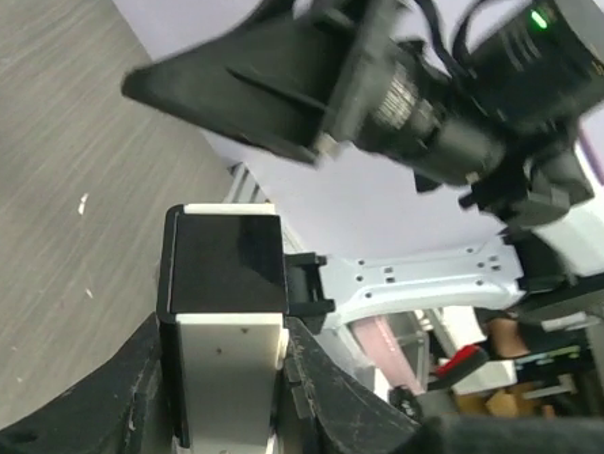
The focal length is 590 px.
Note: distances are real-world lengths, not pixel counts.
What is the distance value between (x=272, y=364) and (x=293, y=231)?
0.815m

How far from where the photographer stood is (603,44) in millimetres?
299

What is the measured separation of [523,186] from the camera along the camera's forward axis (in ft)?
1.209

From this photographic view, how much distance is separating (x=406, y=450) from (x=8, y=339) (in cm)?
44.1

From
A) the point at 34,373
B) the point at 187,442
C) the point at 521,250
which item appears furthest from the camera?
the point at 521,250

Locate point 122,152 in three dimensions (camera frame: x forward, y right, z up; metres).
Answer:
(0.625, -0.196, 0.081)

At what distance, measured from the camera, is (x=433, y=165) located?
34.6cm

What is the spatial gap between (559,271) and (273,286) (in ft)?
1.736

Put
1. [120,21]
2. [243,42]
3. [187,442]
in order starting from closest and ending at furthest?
[187,442], [243,42], [120,21]

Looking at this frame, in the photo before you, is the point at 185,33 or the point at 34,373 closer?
the point at 34,373

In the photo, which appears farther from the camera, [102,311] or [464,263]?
[464,263]

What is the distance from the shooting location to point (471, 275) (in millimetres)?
584

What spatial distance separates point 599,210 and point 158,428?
44.9 centimetres

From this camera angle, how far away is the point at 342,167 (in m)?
0.858

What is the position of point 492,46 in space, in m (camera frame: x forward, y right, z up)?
(0.313, 0.095, 0.091)

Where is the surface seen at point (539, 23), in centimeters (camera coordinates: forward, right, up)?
(29.3, 11.0, 9.5)

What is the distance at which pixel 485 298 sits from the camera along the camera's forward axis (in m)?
0.588

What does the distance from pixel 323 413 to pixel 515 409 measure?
5278 mm

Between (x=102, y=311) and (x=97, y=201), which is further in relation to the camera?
(x=97, y=201)

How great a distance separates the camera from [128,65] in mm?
694

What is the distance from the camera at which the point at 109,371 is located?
97 mm

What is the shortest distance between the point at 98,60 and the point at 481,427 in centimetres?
68.5

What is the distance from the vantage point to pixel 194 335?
104 millimetres
